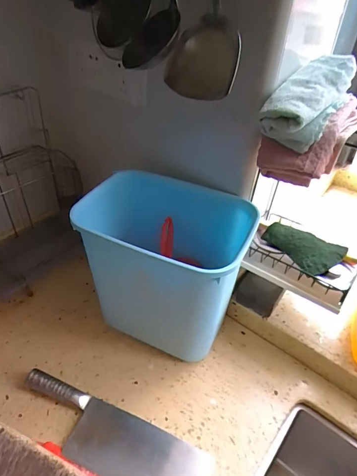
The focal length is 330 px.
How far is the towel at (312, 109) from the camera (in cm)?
44.8
